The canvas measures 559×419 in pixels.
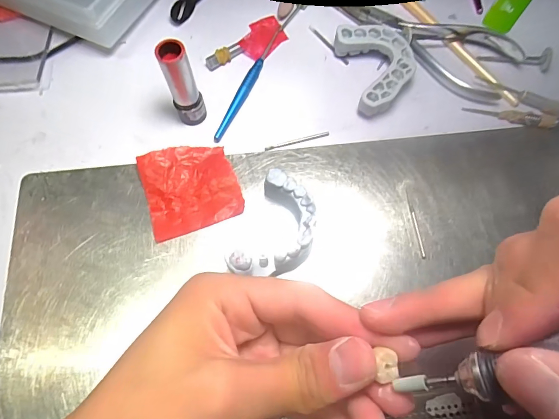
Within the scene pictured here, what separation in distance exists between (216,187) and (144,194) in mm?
45

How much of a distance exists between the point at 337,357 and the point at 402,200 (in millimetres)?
122

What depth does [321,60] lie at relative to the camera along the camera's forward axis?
267 mm

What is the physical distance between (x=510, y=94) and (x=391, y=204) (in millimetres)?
120

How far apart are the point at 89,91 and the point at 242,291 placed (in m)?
0.193

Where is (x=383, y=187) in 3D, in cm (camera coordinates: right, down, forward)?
(6.6, -1.4, 23.1)

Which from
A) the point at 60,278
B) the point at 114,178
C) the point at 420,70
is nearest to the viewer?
the point at 60,278

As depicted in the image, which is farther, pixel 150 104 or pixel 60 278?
pixel 150 104

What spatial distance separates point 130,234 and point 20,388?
0.096 m

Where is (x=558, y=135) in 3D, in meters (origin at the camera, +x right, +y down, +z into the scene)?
(0.187, -0.049, 0.246)

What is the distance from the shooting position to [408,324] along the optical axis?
13.4cm

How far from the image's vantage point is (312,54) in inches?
10.58

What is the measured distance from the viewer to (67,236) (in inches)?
8.63

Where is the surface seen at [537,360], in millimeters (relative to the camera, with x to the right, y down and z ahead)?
(67, 39, 95)

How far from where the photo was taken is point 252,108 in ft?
0.840

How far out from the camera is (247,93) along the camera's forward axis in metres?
0.252

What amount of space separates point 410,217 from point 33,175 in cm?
24.0

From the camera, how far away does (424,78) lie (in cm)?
26.0

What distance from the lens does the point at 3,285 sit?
0.210m

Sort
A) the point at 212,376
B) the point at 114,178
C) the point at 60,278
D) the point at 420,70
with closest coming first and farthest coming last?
the point at 212,376, the point at 60,278, the point at 114,178, the point at 420,70

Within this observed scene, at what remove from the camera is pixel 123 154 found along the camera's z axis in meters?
0.240

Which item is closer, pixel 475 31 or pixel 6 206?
pixel 6 206

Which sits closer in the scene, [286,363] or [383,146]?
[286,363]
